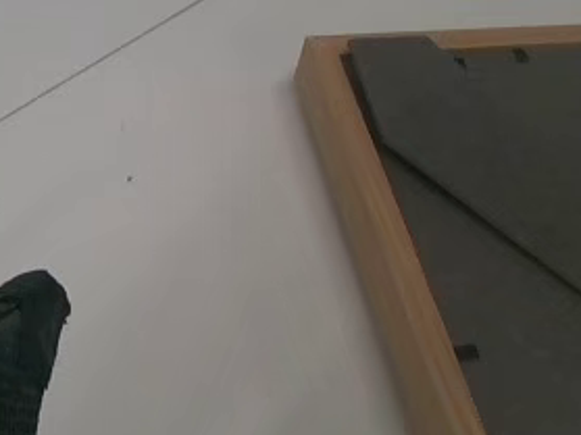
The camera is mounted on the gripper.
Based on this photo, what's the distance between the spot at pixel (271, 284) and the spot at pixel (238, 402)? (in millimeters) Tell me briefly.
39 mm
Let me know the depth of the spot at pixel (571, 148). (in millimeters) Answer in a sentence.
I'd say 263 mm.
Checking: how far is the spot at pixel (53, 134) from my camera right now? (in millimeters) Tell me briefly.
Close to 260 mm.
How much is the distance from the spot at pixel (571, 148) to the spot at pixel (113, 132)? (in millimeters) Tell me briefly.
Estimated: 146 mm.
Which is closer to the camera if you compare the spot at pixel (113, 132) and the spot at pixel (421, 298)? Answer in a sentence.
The spot at pixel (421, 298) sits closer.
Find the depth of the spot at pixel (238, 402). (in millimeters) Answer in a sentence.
It's 219 mm away.
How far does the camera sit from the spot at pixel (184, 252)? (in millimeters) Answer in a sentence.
It's 243 mm away.
